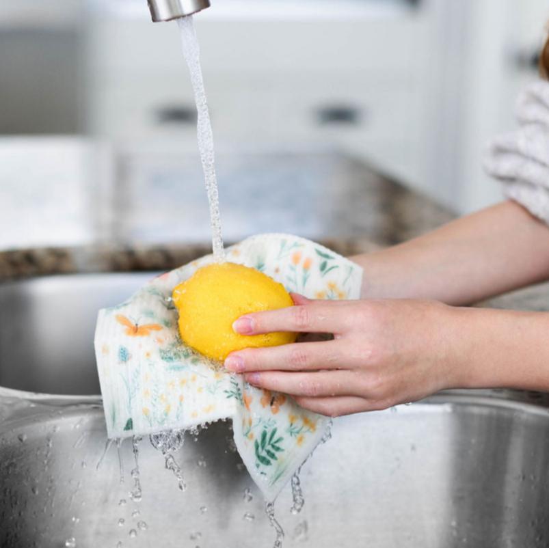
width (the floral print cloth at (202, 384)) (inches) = 6.5
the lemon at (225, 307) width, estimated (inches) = 2.4
